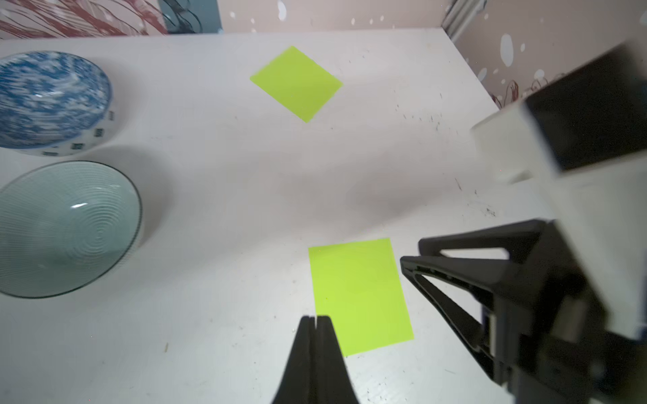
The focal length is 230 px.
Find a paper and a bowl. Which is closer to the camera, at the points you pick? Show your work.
Paper: at (356, 279), depth: about 28.7 cm
Bowl: at (70, 208), depth: about 21.9 cm
Comparison: 21.9 < 28.7
Closer: bowl
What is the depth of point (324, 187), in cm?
32.7
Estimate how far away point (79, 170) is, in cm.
21.3
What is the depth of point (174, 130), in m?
0.31
